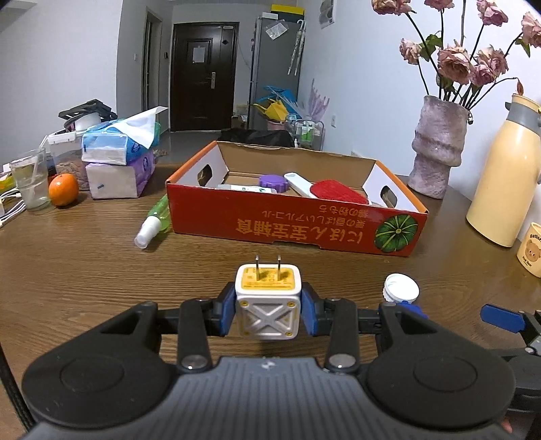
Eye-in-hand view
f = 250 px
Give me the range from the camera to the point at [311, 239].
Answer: 0.31 m
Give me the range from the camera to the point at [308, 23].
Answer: 2.12 m
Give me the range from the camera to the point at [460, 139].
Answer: 0.43 m
